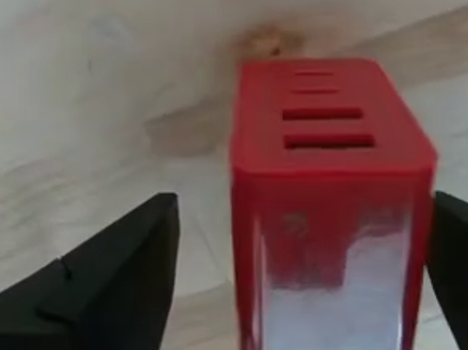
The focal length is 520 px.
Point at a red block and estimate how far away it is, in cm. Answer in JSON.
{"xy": [331, 147], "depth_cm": 7.8}
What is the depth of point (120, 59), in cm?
11.2
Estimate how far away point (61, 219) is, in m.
0.131
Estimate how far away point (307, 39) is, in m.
0.109
